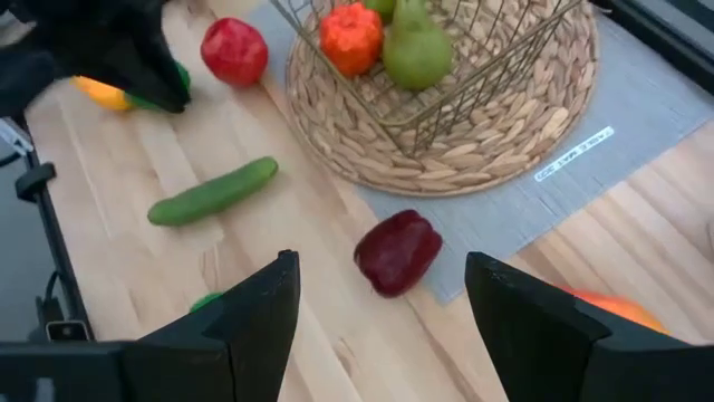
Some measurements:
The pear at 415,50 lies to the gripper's right.
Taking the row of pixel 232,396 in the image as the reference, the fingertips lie above it.
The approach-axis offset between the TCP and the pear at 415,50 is 31.3cm.
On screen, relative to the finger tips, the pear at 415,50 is higher.
